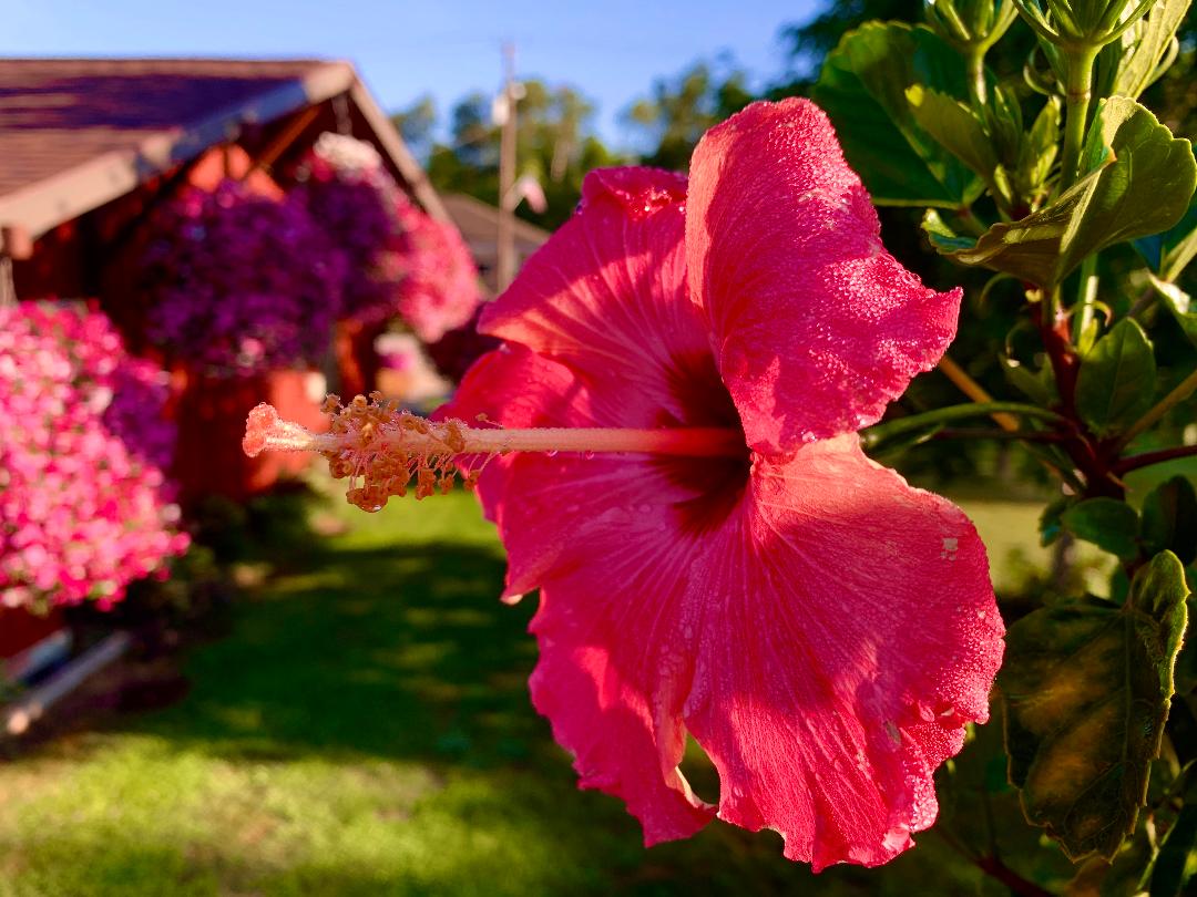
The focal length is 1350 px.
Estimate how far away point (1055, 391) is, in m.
0.254
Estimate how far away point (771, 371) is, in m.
0.230
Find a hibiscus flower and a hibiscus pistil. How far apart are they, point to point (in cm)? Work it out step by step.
Hibiscus flower: pixel (719, 494), depth ≈ 25.3 cm
Hibiscus pistil: pixel (453, 445), depth ≈ 24.3 cm
Gap in the image plane ≈ 5.0 cm
Depth gap = 25.3 - 24.3 = 1.0 cm
Distance = √(gap in the image plane² + depth gap²) = √(5.0² + 1.0²) = 5.1 cm
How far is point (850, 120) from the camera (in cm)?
26.9
